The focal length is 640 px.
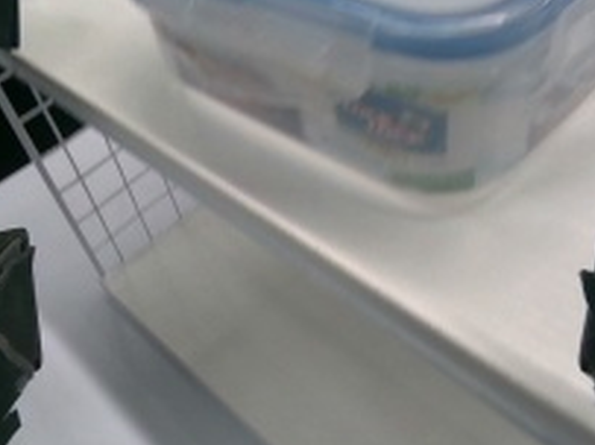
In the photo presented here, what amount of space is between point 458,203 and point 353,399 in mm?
193

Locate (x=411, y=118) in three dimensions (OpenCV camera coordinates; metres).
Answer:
(0.024, -0.022, 0.135)

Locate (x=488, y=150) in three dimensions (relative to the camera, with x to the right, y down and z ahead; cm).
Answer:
(4.1, -1.6, 14.2)

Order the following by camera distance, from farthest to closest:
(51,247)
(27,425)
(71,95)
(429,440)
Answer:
(51,247), (27,425), (429,440), (71,95)

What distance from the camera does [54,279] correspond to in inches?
17.08

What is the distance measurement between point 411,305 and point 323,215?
36 mm

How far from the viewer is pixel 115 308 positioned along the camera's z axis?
0.41 m

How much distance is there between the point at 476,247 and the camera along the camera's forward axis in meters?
0.15

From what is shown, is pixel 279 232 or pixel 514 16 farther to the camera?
pixel 279 232

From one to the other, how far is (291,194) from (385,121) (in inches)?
1.34

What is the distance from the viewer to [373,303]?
13.8 cm

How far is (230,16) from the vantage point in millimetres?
144

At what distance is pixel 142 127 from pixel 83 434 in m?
0.23

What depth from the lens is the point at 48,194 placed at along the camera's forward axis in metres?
0.50

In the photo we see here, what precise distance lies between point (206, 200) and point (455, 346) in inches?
3.26

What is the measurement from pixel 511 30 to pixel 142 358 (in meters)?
0.32

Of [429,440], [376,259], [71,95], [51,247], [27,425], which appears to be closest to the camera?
[376,259]

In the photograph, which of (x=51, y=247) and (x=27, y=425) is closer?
(x=27, y=425)

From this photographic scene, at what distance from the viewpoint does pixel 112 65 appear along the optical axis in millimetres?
221

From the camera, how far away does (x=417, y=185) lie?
15.2 centimetres

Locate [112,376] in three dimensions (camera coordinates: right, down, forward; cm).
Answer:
(-11.0, 9.1, 37.1)

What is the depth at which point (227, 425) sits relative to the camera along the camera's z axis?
34.0cm

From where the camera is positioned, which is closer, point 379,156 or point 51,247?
point 379,156
